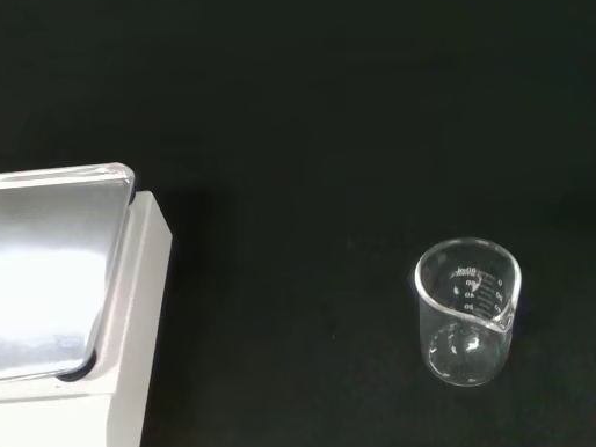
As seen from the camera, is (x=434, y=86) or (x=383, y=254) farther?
(x=434, y=86)

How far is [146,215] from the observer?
1.526 ft

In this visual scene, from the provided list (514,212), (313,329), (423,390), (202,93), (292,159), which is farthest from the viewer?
(202,93)

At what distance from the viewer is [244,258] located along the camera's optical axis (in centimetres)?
49.8

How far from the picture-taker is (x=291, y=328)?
0.46 metres

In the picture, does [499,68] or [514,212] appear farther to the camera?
[499,68]

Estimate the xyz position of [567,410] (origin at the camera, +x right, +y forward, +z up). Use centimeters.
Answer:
(14.8, 39.6, -10.3)

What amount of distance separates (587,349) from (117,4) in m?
0.57

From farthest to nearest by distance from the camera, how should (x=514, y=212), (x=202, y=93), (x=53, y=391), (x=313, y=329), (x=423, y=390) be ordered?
(x=202, y=93), (x=514, y=212), (x=313, y=329), (x=423, y=390), (x=53, y=391)

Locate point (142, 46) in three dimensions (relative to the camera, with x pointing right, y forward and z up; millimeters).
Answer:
(-151, 691, 172)

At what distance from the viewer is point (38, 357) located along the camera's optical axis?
1.242 feet

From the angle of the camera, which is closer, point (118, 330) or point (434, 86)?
point (118, 330)

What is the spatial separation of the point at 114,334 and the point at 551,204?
30.3cm

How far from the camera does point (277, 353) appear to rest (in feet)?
1.45

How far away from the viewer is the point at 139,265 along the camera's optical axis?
43.9cm

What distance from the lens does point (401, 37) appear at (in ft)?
2.11

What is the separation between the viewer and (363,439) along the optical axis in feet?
1.31

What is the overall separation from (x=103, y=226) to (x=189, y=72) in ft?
0.84

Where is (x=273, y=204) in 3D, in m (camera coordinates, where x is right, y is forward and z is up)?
(-0.019, 0.529, 0.014)

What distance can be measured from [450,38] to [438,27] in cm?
2.1

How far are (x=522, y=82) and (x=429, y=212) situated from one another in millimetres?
155

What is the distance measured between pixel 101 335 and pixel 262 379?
0.337ft

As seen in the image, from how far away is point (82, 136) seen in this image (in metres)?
0.61
